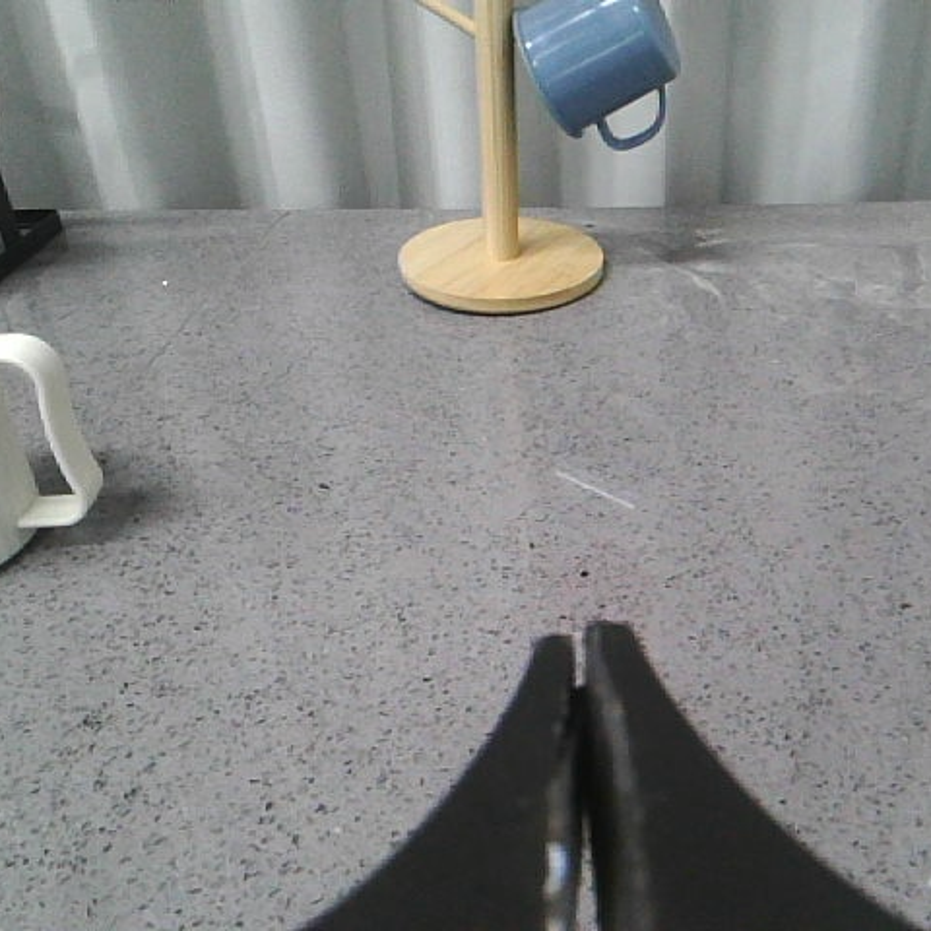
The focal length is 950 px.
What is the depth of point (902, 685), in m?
0.308
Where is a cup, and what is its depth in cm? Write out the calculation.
Location: (596, 57)
Edges: (532, 75), (675, 75)
Apparent span = 675 − 532 = 143 px
Actual span ≈ 7.8 cm
Depth = focal length × actual span ÷ apparent span = 950 × 7.8 ÷ 143 = 51.8 cm
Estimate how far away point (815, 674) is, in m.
0.312
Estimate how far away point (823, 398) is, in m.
0.463
